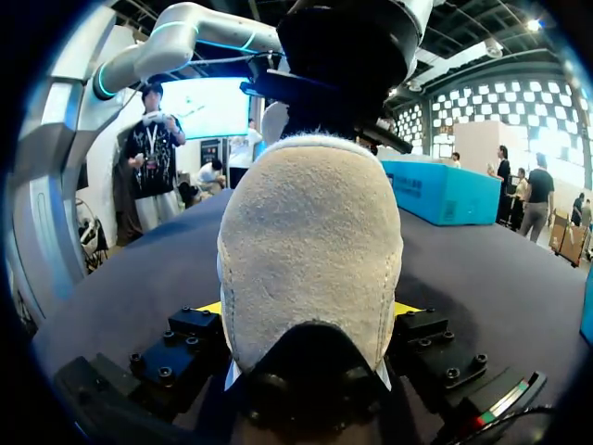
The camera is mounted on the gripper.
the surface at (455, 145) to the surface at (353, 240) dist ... 686 centimetres
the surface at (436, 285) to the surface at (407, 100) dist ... 800 centimetres
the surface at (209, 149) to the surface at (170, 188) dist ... 374 centimetres
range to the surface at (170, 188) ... 124 centimetres
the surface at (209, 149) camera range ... 424 centimetres
